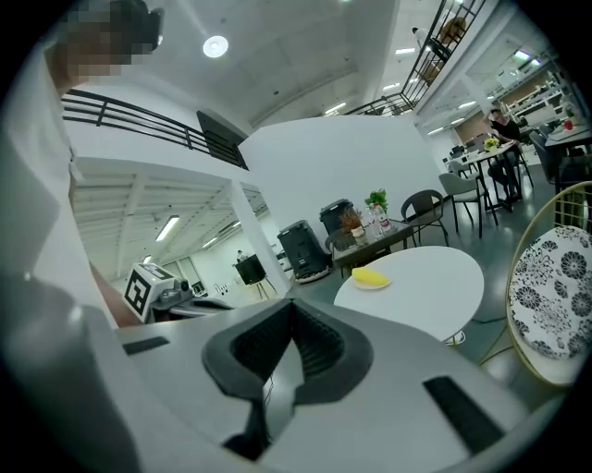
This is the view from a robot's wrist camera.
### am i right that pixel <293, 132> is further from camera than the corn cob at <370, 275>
yes

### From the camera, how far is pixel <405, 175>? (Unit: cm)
228 cm

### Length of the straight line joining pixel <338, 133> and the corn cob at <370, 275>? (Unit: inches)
125 in

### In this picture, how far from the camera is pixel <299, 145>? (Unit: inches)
111 in

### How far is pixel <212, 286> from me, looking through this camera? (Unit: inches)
224 in

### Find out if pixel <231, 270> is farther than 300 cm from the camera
yes

